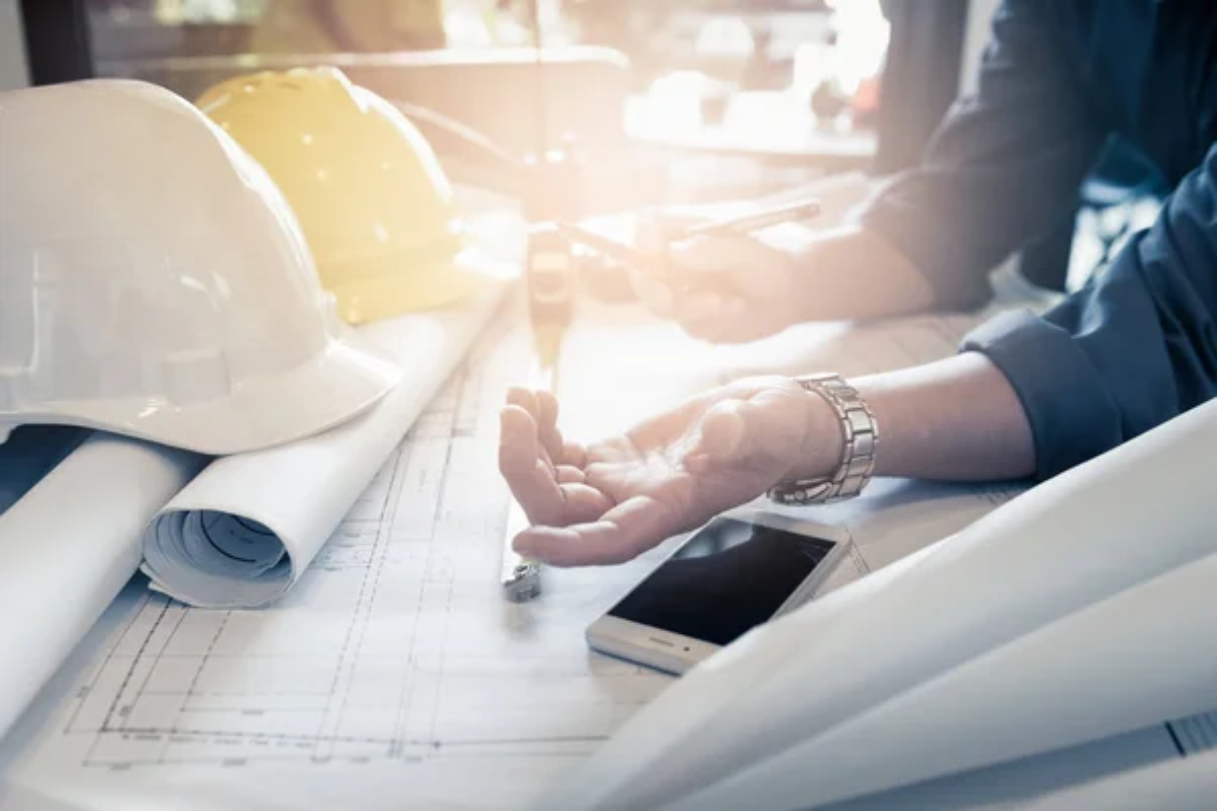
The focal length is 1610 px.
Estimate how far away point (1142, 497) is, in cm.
69.4
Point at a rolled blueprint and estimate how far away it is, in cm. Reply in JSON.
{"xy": [299, 479], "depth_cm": 87.0}
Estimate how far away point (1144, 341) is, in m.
0.969
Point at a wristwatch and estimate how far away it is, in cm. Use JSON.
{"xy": [850, 447], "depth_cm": 91.6}
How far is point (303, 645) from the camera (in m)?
0.800
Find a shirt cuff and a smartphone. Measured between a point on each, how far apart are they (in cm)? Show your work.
Shirt cuff: at (1049, 388), depth ≈ 95.7 cm
Smartphone: at (719, 588), depth ≈ 82.7 cm
Difference across the image ≈ 23.0 cm
Depth difference = 95.7 - 82.7 = 13.0 cm
Distance = √(difference across the image² + depth difference²) = √(23.0² + 13.0²) = 26.4 cm
